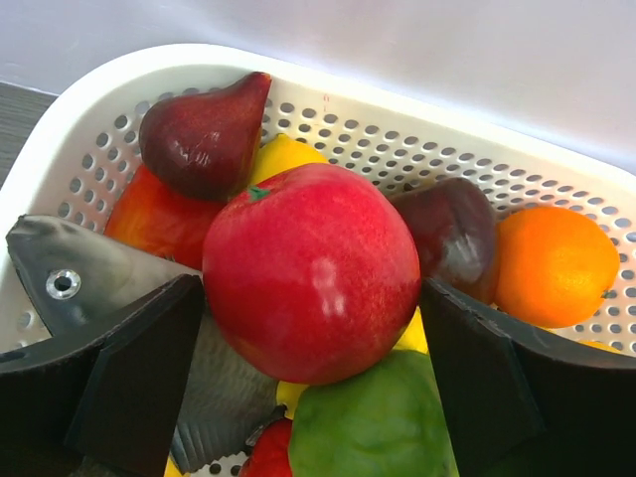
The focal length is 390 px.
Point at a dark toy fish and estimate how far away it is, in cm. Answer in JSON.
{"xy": [78, 273], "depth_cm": 13.1}
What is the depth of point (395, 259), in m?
0.127
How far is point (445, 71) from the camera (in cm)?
17.1
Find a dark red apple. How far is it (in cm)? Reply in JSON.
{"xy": [312, 267], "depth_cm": 11.7}
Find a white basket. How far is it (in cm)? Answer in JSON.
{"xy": [78, 159], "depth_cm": 16.1}
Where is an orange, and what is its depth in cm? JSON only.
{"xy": [559, 260], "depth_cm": 21.8}
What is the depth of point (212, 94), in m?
0.170
